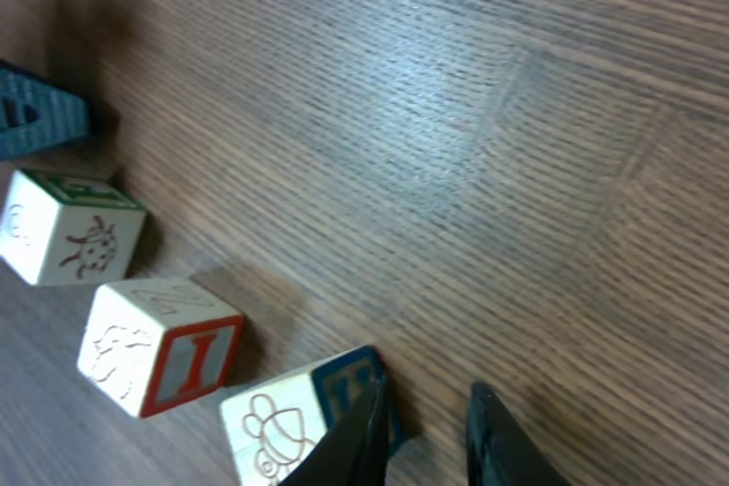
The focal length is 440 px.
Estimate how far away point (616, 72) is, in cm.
10.2
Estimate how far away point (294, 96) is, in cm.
13.7
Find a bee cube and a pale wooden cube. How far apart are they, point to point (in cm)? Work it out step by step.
Bee cube: at (280, 416), depth: about 10.4 cm
Pale wooden cube: at (164, 328), depth: about 11.9 cm
Difference in the image plane: about 4.1 cm
Depth difference = 11.9 - 10.4 = 1.5 cm
Total distance = sqrt(difference in the image plane^2 + depth difference^2) = sqrt(4.1^2 + 1.5^2) = 4.4 cm
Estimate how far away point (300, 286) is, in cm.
13.6
